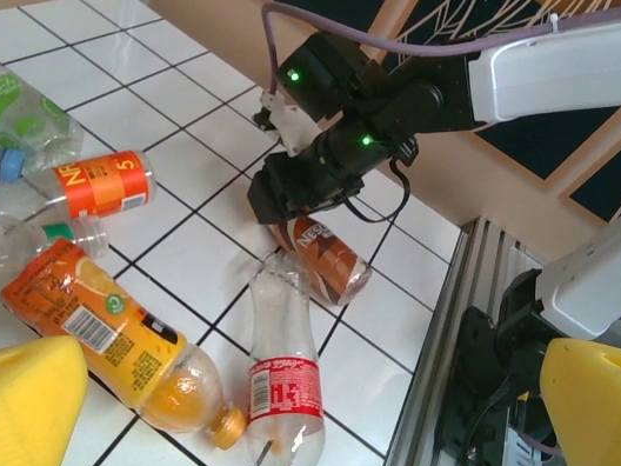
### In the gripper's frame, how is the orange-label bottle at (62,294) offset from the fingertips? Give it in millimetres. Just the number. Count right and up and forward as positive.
(-170, -132, 182)

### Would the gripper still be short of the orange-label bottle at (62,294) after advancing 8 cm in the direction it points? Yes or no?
Yes.

